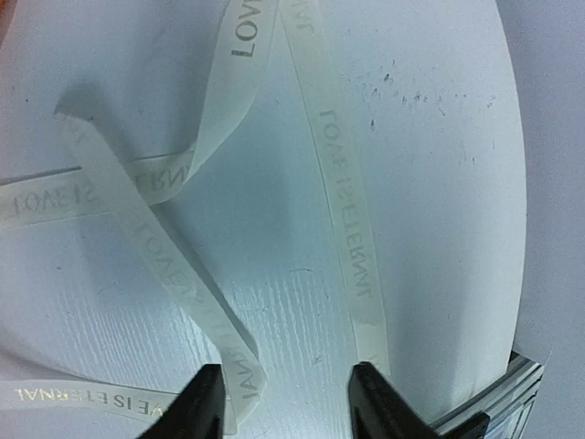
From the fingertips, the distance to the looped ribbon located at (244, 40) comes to 15.8 centimetres.
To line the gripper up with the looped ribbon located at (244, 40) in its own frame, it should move 2.4 centimetres left and 10.7 centimetres up.
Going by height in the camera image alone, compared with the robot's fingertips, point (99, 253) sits higher.
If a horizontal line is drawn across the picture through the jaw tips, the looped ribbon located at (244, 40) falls above it.
